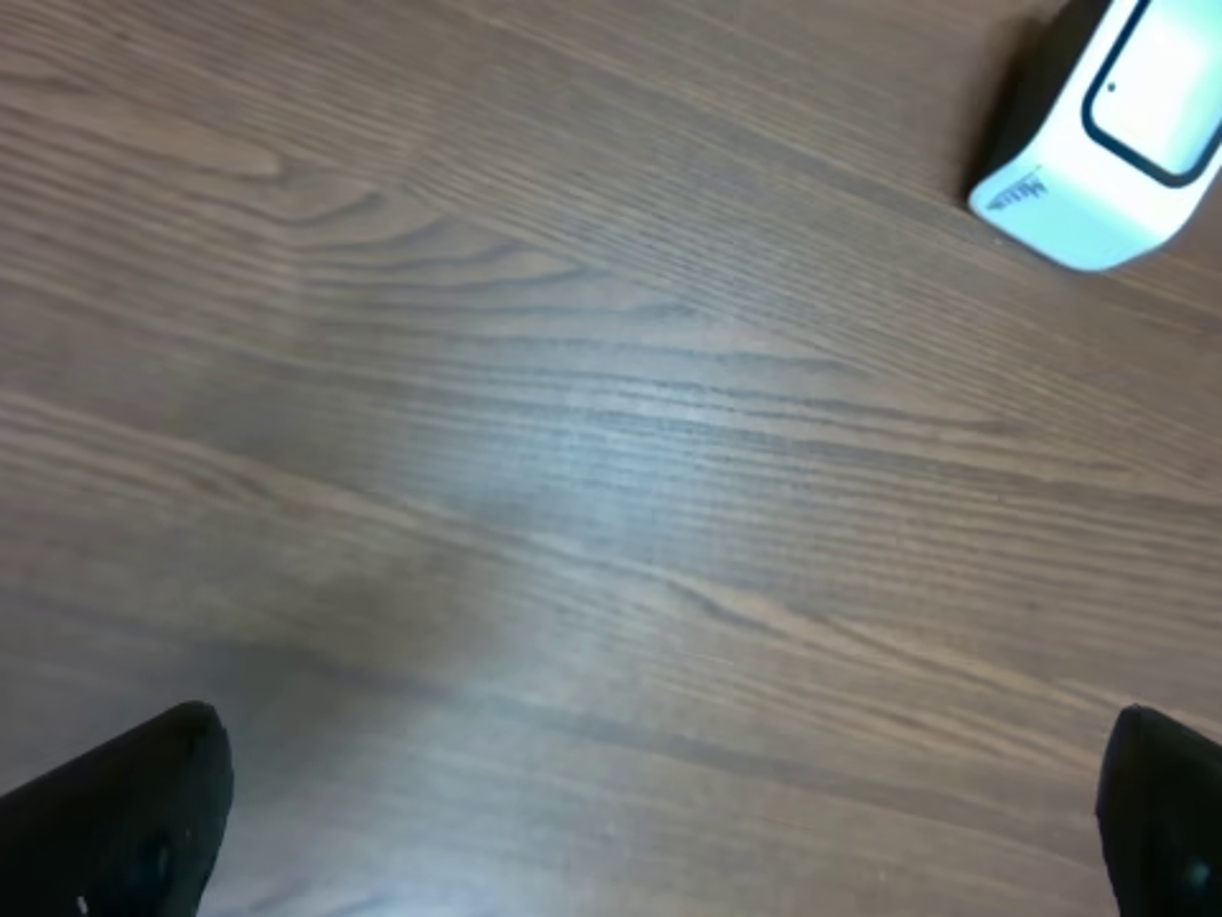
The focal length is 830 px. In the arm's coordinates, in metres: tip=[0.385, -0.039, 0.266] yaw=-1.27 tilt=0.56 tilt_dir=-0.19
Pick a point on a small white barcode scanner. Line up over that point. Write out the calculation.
Small white barcode scanner: at (1146, 80)
Going straight down, the gripper lands at: (475, 558)
Gap right in the picture: about 0.283 m
Gap up in the picture: about 0.215 m
Picture right, in the arm's axes = (cos(yaw), sin(yaw)) = (cos(-1.27), sin(-1.27)) = (0.296, -0.955)
Picture up, in the arm's axes = (-sin(yaw), cos(yaw)) = (0.955, 0.296)
Move = gap right * picture right + gap up * picture up = 0.283 * (0.296, -0.955) + 0.215 * (0.955, 0.296) = (0.289, -0.207) m
Goal = tip + move = (0.385, -0.039) + (0.289, -0.207) = (0.674, -0.246) m
Distance to move = sqrt(0.289^2 + (-0.207)^2) = 0.355 m
Lined up to begin with (within 0.02 m)? 0.355 >= 0.02, so no
